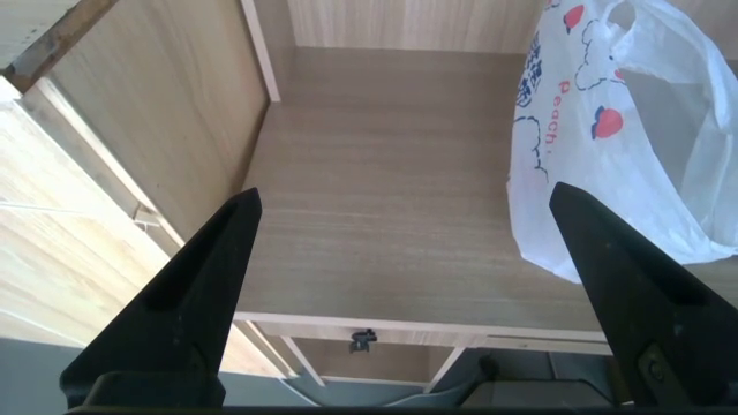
the point at (x=98, y=354) depth from viewpoint ... 2.8 in
deeper object, the point at (x=638, y=255) vs the point at (x=254, y=20) ... the point at (x=254, y=20)
the point at (x=50, y=200) distance to camera ... 12.7 in
